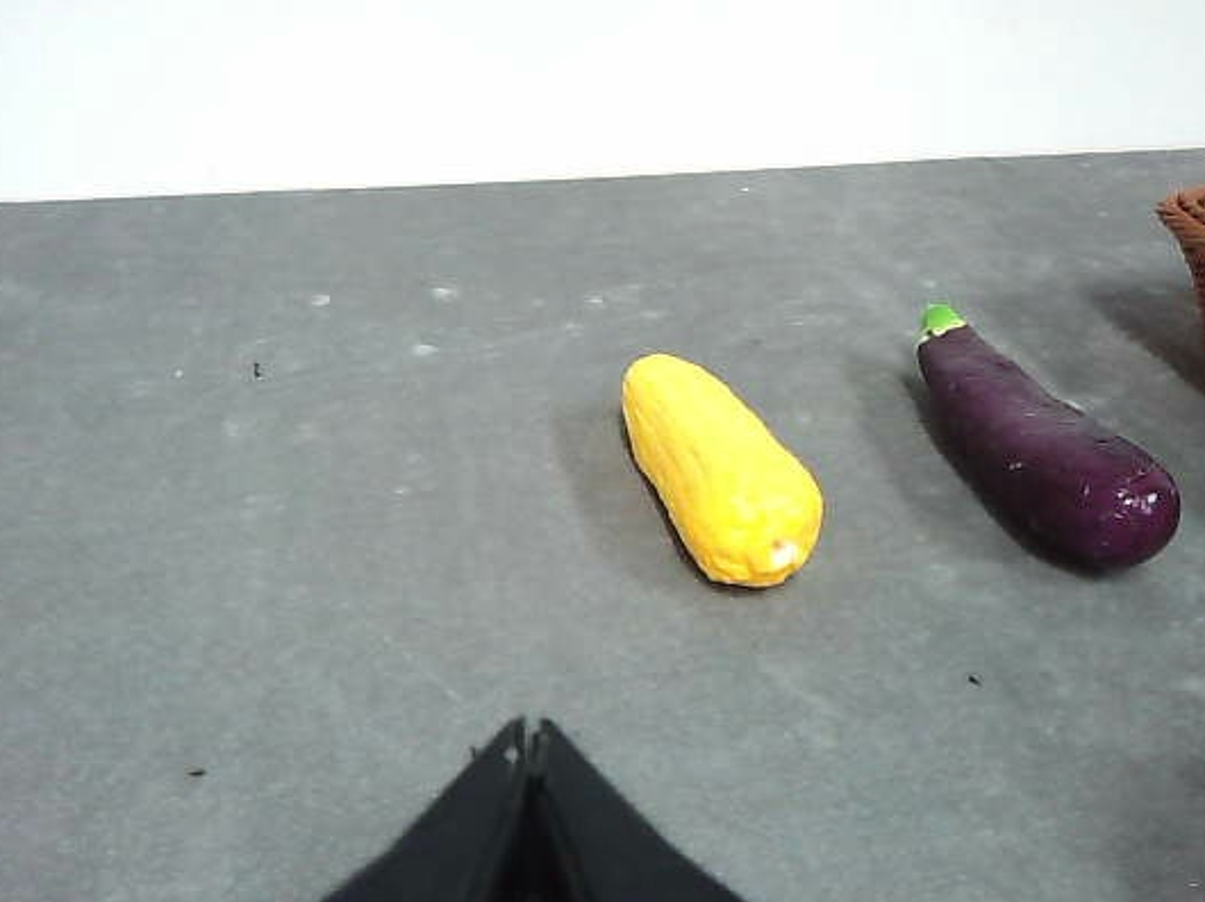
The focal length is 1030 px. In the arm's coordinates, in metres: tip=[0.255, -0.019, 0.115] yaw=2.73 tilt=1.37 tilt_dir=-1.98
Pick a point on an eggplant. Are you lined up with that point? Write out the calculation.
Eggplant: pixel (1060, 475)
Going straight down, the gripper lands: below the picture
Offset right in the picture ≈ 0.172 m
Offset up in the picture ≈ 0.197 m
Picture right, in the arm's axes = (cos(yaw), sin(yaw)) = (cos(2.73), sin(2.73)) = (-0.916, 0.400)
Picture up, in the arm's axes = (-sin(yaw), cos(yaw)) = (-0.400, -0.916)
Move = offset right * picture right + offset up * picture up = 0.172 * (-0.916, 0.400) + 0.197 * (-0.400, -0.916) = (-0.236, -0.112) m
Target = tip + move = (0.255, -0.019) + (-0.236, -0.112) = (0.019, -0.131) m
Distance to move = sqrt((-0.236)^2 + (-0.112)^2) = 0.261 m
Lined up (within 0.02 m)? 0.261 >= 0.02, so no
